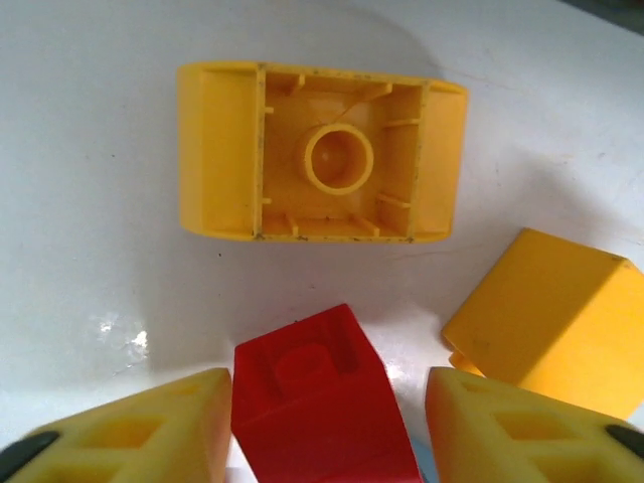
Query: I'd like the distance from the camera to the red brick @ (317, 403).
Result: about 2.9 inches
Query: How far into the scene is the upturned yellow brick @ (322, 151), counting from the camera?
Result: about 3.3 inches
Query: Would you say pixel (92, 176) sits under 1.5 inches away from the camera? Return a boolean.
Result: false
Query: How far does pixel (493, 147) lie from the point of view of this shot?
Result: about 4.1 inches
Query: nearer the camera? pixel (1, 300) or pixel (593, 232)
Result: pixel (1, 300)
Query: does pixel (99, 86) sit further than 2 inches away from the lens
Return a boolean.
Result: true
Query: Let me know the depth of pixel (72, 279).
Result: about 3.6 inches
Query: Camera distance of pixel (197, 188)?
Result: about 2.9 inches
